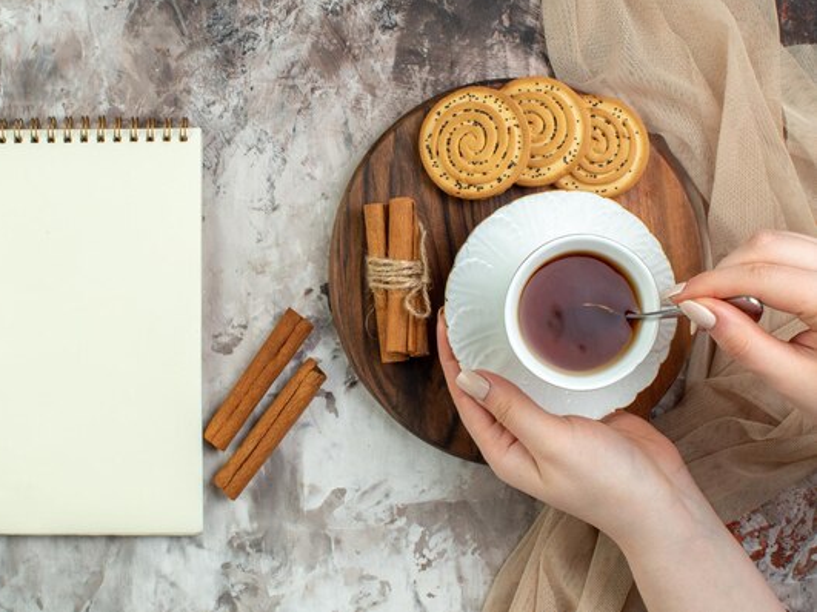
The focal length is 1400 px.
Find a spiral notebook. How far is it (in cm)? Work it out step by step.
Location: (59, 328)
Edges: (59, 531), (65, 122)
Apparent span = sqrt((65 - 59)^2 + (531 - 122)^2) = 409 px
Real span: about 23.4 cm
Distance from the camera = focal length * real span / apparent span = 1400 * 23.4 / 409 = 80.1 cm
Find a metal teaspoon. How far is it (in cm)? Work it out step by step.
Location: (676, 311)
Edges: (585, 306), (762, 306)
Apparent span = 762 - 585 = 177 px
Real span: about 8.2 cm
Distance from the camera = focal length * real span / apparent span = 1400 * 8.2 / 177 = 64.9 cm
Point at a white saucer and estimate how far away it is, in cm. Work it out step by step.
Location: (499, 268)
Edges: (517, 200), (579, 412)
Apparent span = sqrt((579 - 517)^2 + (412 - 200)^2) = 221 px
Real span: about 11.0 cm
Distance from the camera = focal length * real span / apparent span = 1400 * 11.0 / 221 = 69.7 cm
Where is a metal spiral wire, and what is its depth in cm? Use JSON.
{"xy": [54, 131], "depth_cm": 79.9}
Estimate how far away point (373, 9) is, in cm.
81.4
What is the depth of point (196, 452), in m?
0.796
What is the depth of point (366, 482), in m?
0.806
